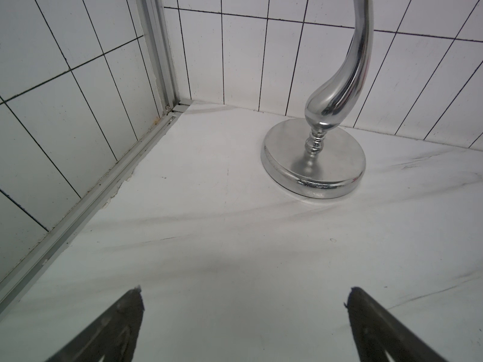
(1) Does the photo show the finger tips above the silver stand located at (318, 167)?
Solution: No.
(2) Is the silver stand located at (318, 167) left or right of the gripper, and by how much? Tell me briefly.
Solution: About 10.4 centimeters right, I think.
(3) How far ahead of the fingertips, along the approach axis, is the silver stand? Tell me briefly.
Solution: 17.8 centimeters in the pointing direction.
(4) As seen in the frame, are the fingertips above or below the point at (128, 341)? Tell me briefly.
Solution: The fingertips appear above the point at (128, 341) in the frame.
